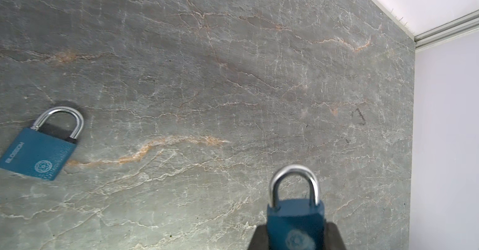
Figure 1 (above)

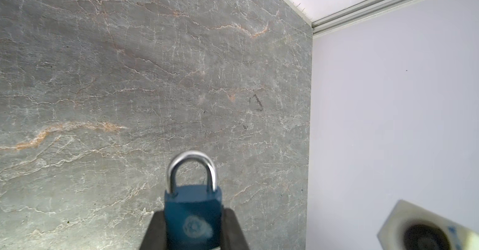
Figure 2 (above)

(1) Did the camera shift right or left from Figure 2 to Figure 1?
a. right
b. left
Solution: b
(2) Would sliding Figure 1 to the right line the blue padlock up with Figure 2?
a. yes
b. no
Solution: b
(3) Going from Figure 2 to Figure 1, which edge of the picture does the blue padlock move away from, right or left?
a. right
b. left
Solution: b
